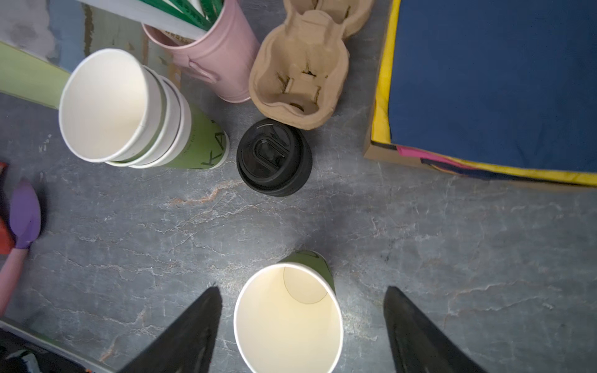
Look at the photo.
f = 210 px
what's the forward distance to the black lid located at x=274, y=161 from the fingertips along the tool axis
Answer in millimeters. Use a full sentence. The approach depth from the fingertips to the black lid located at x=274, y=161 is about 164 mm.
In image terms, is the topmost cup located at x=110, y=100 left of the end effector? yes
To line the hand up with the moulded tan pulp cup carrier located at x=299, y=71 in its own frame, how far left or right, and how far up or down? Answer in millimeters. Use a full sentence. The in-plane displacement from the gripper axis to the moulded tan pulp cup carrier located at x=299, y=71 amounts to 1 mm to the right and 82 mm up.
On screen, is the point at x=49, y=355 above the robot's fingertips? No.
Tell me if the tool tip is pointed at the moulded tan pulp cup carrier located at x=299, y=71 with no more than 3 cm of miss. no
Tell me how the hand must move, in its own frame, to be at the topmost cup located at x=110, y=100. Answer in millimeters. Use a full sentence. The fingertips will meet the topmost cup located at x=110, y=100 after a gripper-frame move of 171 mm to the left, 63 mm up and 141 mm forward.
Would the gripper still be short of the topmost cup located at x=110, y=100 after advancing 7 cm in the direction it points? yes
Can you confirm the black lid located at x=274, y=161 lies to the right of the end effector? no
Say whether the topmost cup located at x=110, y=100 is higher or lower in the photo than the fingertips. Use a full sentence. In the photo, the topmost cup located at x=110, y=100 appears higher than the fingertips.
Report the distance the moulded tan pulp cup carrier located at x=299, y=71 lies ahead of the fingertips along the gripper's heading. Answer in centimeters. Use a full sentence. The approach-axis offset between the TCP and the moulded tan pulp cup carrier located at x=299, y=71 is 24.6 cm.
